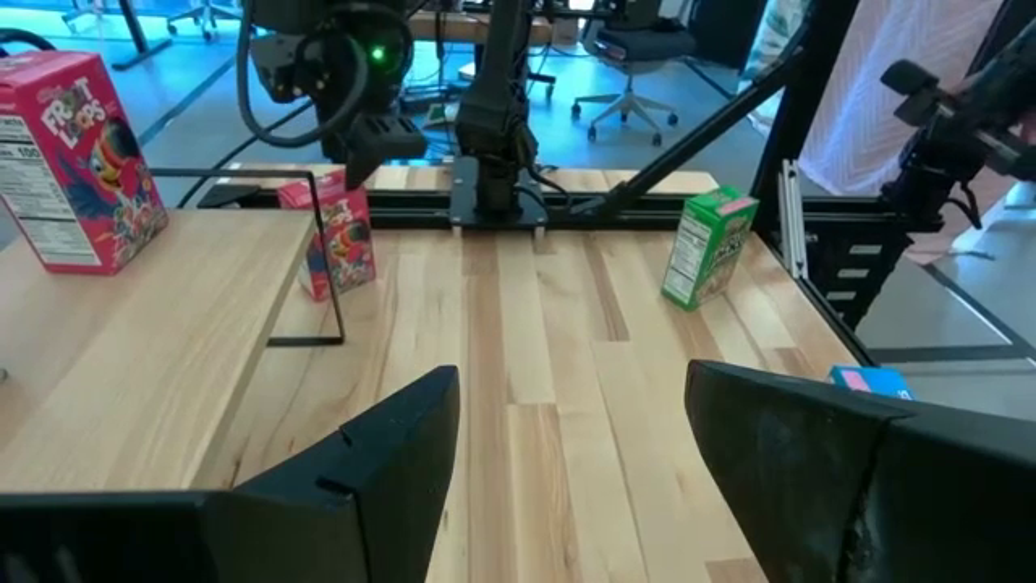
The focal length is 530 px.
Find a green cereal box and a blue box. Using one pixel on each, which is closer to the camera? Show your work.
Green cereal box: pixel (717, 217), depth ~ 52.4 cm
Blue box: pixel (879, 381), depth ~ 34.9 cm
Comparison: 34.9 < 52.4
Answer: blue box
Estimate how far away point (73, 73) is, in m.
0.301
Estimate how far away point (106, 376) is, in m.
0.276
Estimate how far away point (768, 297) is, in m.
0.629
